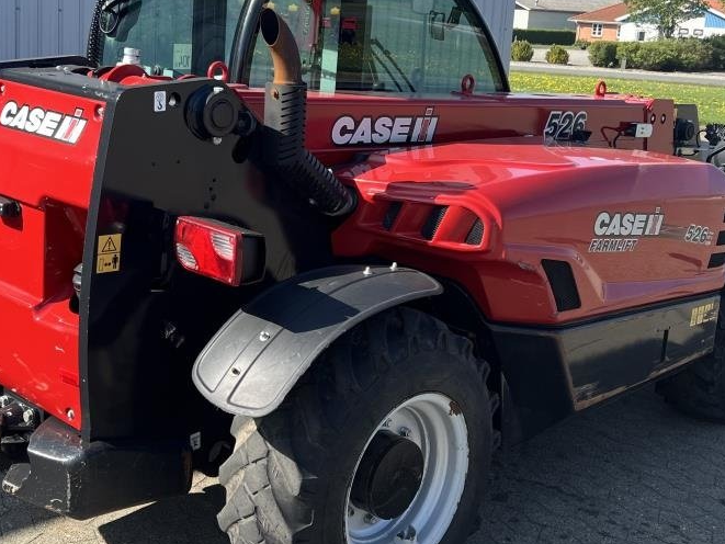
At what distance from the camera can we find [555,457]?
4.48 meters

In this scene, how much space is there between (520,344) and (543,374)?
147mm

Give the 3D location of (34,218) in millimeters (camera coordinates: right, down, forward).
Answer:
(-1026, -166, 3111)

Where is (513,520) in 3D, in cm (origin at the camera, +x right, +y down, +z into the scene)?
(57, 93, 392)

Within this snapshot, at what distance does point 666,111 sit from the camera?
5.31m

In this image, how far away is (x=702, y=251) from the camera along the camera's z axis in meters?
4.20

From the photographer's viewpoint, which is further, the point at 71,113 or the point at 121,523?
the point at 121,523

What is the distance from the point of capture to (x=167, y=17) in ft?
12.5

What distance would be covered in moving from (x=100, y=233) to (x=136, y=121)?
33 cm

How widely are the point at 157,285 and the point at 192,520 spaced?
3.75ft

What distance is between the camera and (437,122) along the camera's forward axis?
4040 mm

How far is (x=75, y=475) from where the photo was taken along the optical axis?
289 cm

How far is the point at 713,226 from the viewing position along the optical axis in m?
4.22

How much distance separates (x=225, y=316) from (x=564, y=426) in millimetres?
2209

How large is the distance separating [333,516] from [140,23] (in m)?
2.12

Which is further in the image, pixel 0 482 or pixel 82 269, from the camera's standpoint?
pixel 0 482

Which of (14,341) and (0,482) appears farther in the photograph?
(0,482)

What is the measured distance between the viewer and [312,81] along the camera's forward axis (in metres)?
3.67

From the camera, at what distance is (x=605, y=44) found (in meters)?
50.0

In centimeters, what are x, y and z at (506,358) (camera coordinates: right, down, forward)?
(49, 29, 351)

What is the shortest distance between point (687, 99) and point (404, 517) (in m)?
22.8
